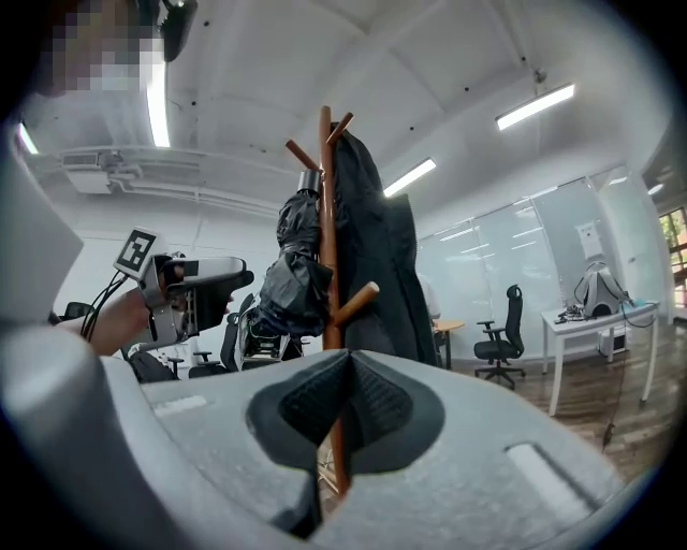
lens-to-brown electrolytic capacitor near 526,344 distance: Can't see any brown electrolytic capacitor
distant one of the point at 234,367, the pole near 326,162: The point at 234,367
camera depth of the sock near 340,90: Not found
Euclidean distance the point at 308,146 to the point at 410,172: 1.82 m
